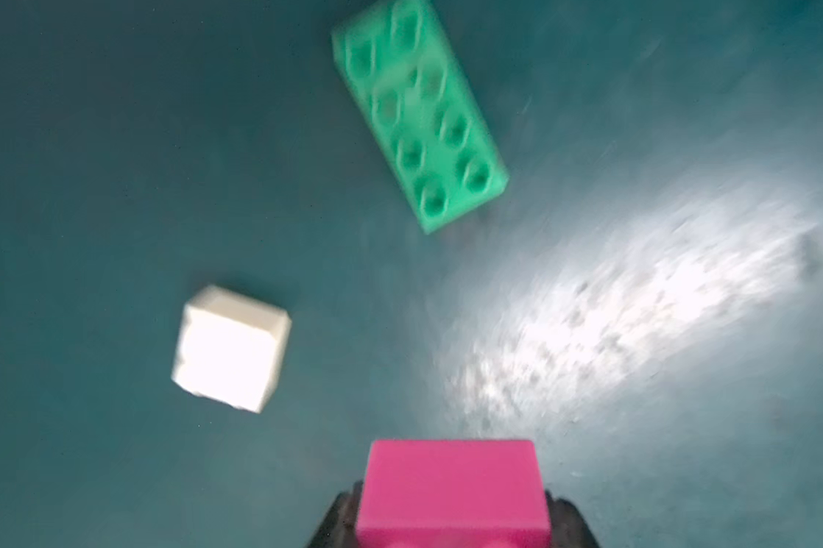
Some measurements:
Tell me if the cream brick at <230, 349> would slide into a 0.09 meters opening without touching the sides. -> yes
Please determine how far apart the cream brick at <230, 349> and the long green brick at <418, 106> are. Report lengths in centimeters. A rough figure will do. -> 11 centimeters
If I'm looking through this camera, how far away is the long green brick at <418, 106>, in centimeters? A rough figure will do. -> 16 centimeters
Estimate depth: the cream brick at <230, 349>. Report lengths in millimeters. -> 186 millimeters
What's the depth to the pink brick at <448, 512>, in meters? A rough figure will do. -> 0.08 meters
